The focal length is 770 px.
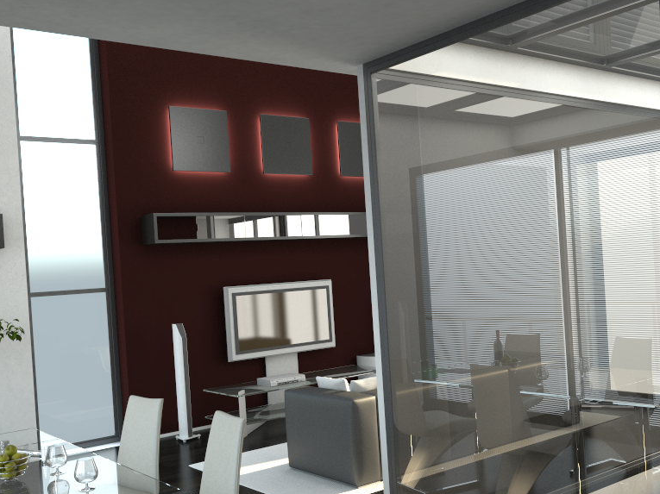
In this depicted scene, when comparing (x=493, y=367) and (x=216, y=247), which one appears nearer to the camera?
(x=493, y=367)

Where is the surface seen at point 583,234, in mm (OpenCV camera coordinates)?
(1025, -49, 3062)

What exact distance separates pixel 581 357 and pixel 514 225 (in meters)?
0.64

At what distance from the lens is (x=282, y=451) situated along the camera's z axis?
6830mm

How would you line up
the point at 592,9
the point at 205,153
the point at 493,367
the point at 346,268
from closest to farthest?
the point at 592,9 < the point at 493,367 < the point at 205,153 < the point at 346,268

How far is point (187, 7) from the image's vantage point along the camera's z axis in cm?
313

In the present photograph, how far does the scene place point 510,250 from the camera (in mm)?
3367

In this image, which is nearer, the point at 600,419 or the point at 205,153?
the point at 600,419

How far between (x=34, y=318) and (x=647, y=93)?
6218mm

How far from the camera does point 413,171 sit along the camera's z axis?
12.6 ft

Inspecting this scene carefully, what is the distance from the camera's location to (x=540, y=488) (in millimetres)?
3268

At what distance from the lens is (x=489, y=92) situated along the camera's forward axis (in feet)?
11.3

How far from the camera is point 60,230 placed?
300 inches

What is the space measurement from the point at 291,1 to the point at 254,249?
568 centimetres

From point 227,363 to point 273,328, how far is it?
639 mm

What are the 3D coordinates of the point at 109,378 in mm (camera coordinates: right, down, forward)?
(-2238, 1341, 7802)

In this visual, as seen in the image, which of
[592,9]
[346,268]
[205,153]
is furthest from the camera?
[346,268]

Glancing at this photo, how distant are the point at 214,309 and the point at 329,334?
1.45 m

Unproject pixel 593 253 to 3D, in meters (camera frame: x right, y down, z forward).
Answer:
(1.05, 0.02, 3.03)

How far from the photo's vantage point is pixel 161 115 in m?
8.10

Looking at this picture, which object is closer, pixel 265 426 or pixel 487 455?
pixel 487 455

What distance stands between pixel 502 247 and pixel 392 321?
85 centimetres

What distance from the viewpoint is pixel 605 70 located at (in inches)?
117
